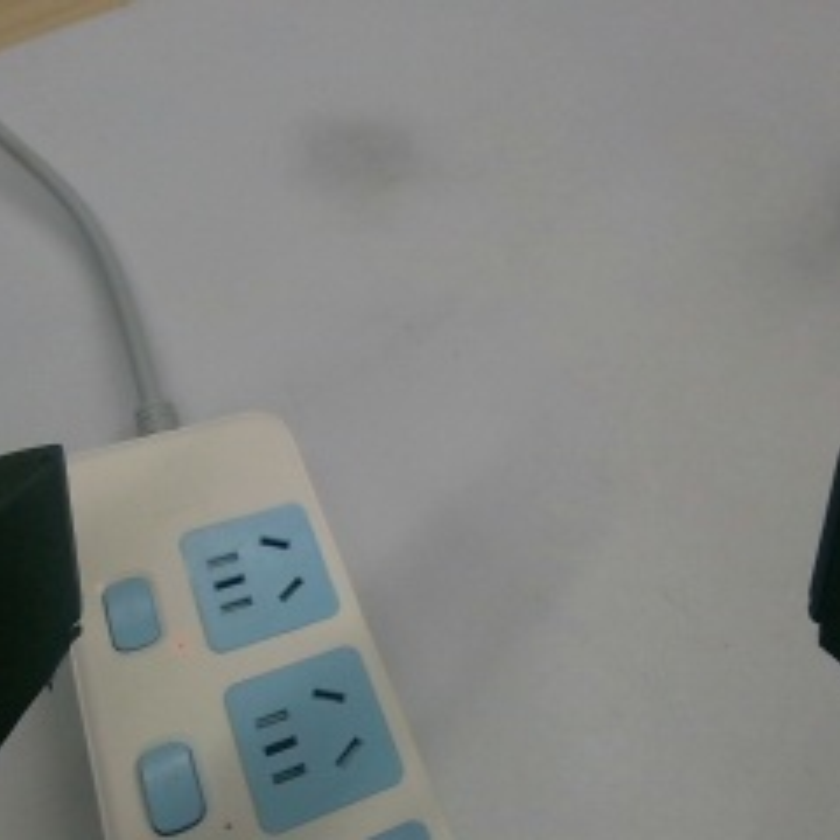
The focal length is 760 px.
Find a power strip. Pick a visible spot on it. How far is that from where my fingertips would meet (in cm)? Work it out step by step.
Where the fingertips would meet: at (439, 471), depth ≈ 11.4 cm
Power strip: at (246, 733), depth ≈ 17.7 cm
Forward = object depth - fingertip depth = 17.7 - 11.4 = 6.3 cm
Right of the fingertips ≈ -4.0 cm
Down from the fingertips ≈ 6.6 cm
Total distance = √(forward² + right² + down²) = √(6.3² + (-4.0)² + 6.6²) = 10.0 cm
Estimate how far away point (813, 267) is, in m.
0.334
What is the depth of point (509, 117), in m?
0.366
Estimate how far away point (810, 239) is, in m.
0.344
